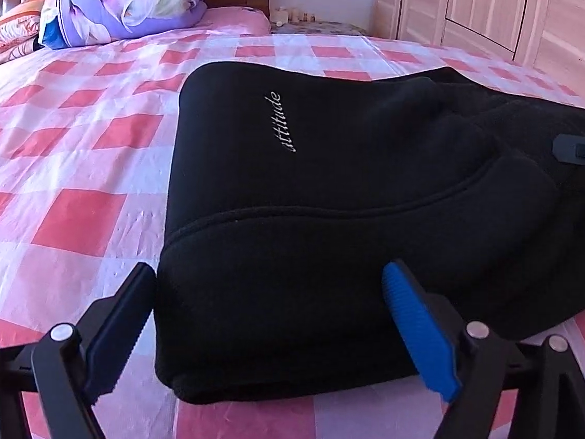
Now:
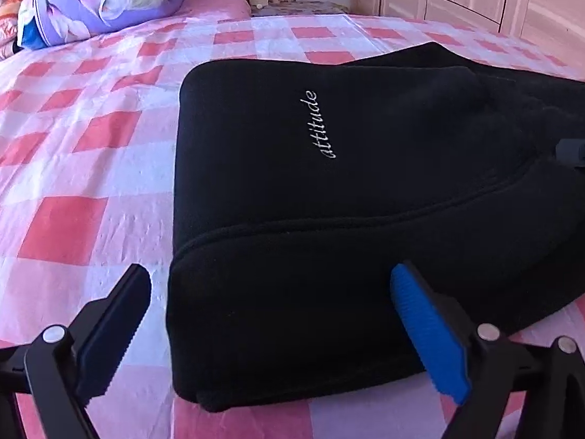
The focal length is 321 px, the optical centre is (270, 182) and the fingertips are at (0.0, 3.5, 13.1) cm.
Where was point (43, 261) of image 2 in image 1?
[57, 249]
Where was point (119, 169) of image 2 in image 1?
[139, 168]
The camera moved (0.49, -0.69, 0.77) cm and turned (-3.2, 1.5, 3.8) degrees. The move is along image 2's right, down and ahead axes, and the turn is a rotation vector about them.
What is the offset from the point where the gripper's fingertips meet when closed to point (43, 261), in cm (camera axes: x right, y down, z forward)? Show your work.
Same point in image 1: (57, 249)
Lens distortion: too large to triangulate
Depth by eye ≈ 15.1 cm
Right of the camera ≈ -13.4 cm
Down from the camera ≈ 4.7 cm
Offset = (right, down, depth) - fingertips = (-13.4, 4.7, 15.1) - (0.0, 3.5, 13.1) = (-13.4, 1.2, 2.0) cm
Is that point where the fingertips would close? no
